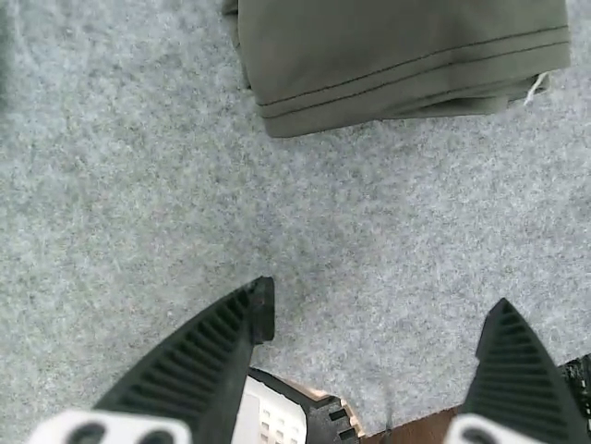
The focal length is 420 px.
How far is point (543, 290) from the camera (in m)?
0.255
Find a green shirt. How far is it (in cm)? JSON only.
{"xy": [396, 52], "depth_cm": 19.1}
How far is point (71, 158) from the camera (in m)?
0.226
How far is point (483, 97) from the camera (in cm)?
20.4
